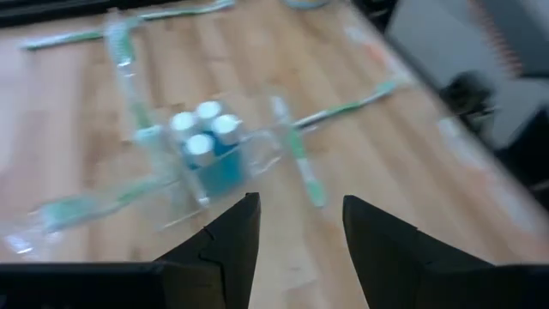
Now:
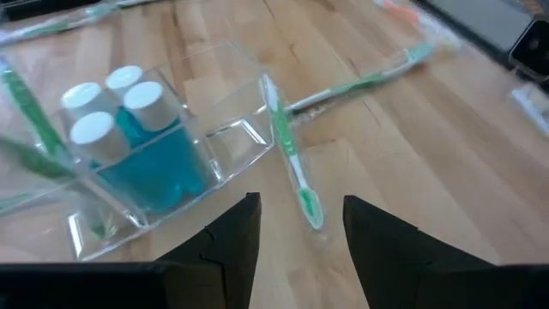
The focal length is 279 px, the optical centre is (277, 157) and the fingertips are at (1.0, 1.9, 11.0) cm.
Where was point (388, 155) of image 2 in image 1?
[362, 160]
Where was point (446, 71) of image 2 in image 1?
[402, 102]
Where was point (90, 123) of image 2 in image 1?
[196, 142]
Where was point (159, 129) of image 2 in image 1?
[230, 144]
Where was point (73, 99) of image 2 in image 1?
[180, 124]
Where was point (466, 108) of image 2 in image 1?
[412, 131]
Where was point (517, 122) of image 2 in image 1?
[441, 142]
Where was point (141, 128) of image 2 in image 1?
[218, 143]
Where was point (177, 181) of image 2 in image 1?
[231, 176]
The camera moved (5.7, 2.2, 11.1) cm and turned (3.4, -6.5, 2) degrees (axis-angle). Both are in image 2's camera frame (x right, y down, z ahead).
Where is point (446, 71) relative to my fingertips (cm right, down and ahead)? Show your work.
In image 1: (402, 102)
Lens distortion: small
Corrected for the turn = (402, 102) rotated by (-3.4, 6.5, -2) degrees = (439, 111)
Parallax in y = 111 - 71 = 40 px
Pixels from centre = 111 - 157 = -46 px
Depth = (focal length * move down - pixels from centre * move ahead) / parallax = (279 * 2.2 - (-46) * 11.1) / 40 = (613.8 - (-510.6)) / 40 = 1124.4 / 40 = 28.1 cm
Right of the camera ≈ 17.3 cm
Down from the camera ≈ -8.7 cm
Offset = (right, down, depth) - fingertips = (17.3, -8.7, 28.1) - (1.0, 1.9, 11.0) = (16.3, -10.6, 17.1) cm
Between the fingers? no
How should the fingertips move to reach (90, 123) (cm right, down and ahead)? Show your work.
In image 1: (196, 142)
Lens distortion: small
Corrected for the turn = (196, 142) rotated by (-3.4, 6.5, -2) degrees = (229, 161)
Parallax in x = 229 - 90 = 139 px
Pixels from centre = 229 - 277 = -48 px
Depth = (focal length * move right - pixels from centre * move ahead) / parallax = (279 * 5.7 - (-48) * 11.1) / 139 = (1590.3 - (-532.8)) / 139 = 2123.1 / 139 = 15.3 cm
Right of the camera = (x - centre x) * depth / focal length = (90 - 277) * 15.3 / 279 = -10.3 cm
Down from the camera = (y - centre y) * depth / focal length = (123 - 157) * 15.3 / 279 = -1.9 cm
Offset = (right, down, depth) - fingertips = (-10.3, -1.9, 15.3) - (1.0, 1.9, 11.0) = (-11.3, -3.8, 4.3) cm
Between the fingers? no
